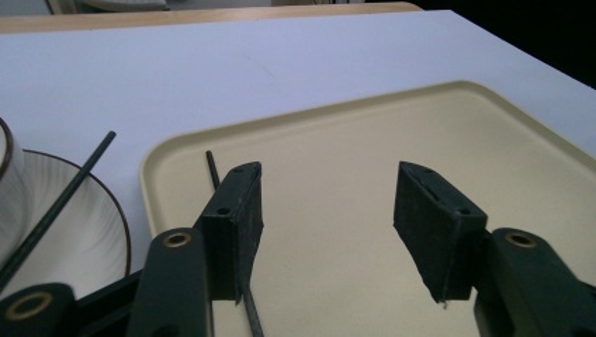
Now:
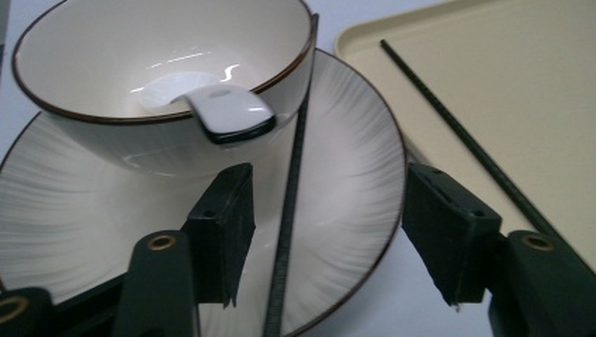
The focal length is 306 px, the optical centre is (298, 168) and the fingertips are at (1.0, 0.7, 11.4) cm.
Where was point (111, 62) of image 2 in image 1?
out of view
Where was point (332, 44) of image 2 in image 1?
[140, 161]
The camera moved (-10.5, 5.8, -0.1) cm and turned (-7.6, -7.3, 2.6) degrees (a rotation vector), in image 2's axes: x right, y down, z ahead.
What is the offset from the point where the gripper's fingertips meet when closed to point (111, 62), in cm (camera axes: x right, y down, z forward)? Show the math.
In image 1: out of view, so can't triangulate
Estimated depth: about 15.1 cm
Right of the camera = (x - centre x) * depth / focal length = (111 - 298) * 15.1 / 306 = -9.2 cm
Down from the camera = (y - centre y) * depth / focal length = (62 - 168) * 15.1 / 306 = -5.2 cm
From the fingertips = (right, down, depth) - fingertips = (-9.2, -5.2, 15.1) - (1.0, 0.7, 11.4) = (-10.2, -5.9, 3.7) cm
Between the fingers? no
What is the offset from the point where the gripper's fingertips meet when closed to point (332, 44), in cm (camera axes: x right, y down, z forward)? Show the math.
In image 1: (140, 161)
Lens distortion: small
Corrected for the turn = (140, 161) rotated by (7.6, 7.3, -2.6) degrees = (184, 128)
Shift in x = 184 - 332 = -148 px
Pixels from centre = 184 - 298 = -114 px
Depth = (focal length * move right - pixels from centre * move ahead) / shift = (306 * (-10.5) - (-114) * (-0.1)) / (-148) = (-3213 - 11.4) / (-148) = -3224.4 / (-148) = 21.8 cm
Right of the camera = (x - centre x) * depth / focal length = (332 - 298) * 21.8 / 306 = 2.4 cm
Down from the camera = (y - centre y) * depth / focal length = (44 - 168) * 21.8 / 306 = -8.8 cm
From the fingertips = (right, down, depth) - fingertips = (2.4, -8.8, 21.8) - (1.0, 0.7, 11.4) = (1.4, -9.5, 10.4) cm
Between the fingers? no
